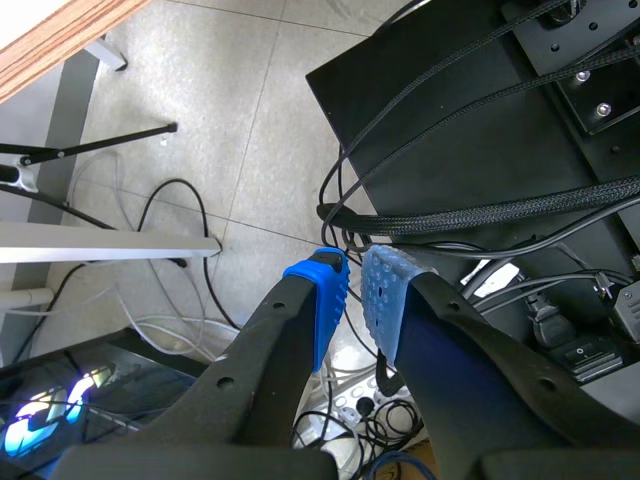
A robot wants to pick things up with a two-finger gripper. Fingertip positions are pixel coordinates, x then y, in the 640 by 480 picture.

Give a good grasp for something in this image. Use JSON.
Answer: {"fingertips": [[383, 101], [406, 124]]}

